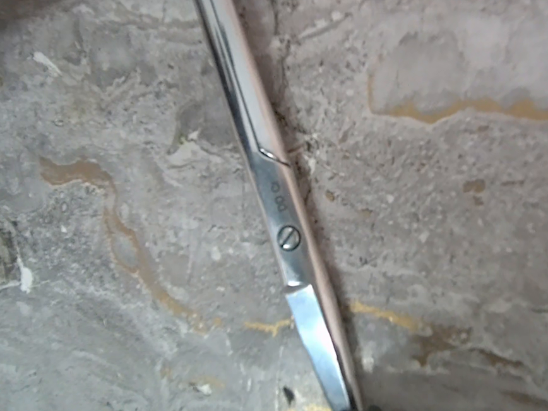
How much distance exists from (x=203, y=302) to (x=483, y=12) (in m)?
0.095

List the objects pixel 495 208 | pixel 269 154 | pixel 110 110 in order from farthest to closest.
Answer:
pixel 110 110, pixel 269 154, pixel 495 208

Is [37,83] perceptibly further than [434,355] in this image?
Yes

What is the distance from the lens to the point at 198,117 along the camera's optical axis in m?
0.116

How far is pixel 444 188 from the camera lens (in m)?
0.084

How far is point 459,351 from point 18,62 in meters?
0.153

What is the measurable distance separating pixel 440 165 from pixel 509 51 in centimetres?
2.5

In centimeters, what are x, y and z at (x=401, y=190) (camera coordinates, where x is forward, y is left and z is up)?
(8.9, -2.8, 0.3)

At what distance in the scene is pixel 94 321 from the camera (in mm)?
144

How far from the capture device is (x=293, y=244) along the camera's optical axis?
0.102 metres

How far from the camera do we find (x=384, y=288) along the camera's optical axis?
9.4 centimetres

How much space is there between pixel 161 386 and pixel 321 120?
85mm

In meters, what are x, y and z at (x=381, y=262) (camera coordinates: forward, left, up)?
(0.093, -0.025, -0.012)

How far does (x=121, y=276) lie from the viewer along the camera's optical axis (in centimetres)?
13.6

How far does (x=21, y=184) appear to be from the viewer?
0.156 metres

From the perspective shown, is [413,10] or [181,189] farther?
[181,189]

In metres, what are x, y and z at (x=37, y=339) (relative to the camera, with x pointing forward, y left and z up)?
(0.158, 0.074, -0.041)

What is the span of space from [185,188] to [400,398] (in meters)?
0.074

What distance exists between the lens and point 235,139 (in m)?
0.111

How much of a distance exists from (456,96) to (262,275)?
6.2 cm

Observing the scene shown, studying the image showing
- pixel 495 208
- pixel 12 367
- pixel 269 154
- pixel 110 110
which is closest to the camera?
pixel 495 208

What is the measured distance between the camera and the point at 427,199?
8.7 cm

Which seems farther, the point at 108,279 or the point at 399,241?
the point at 108,279
